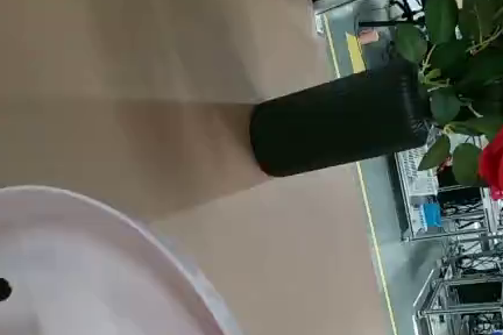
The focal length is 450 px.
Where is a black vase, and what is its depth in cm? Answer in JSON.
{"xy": [372, 113], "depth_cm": 46.1}
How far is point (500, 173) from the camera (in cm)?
39.4
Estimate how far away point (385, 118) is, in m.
0.456
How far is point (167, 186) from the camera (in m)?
0.396
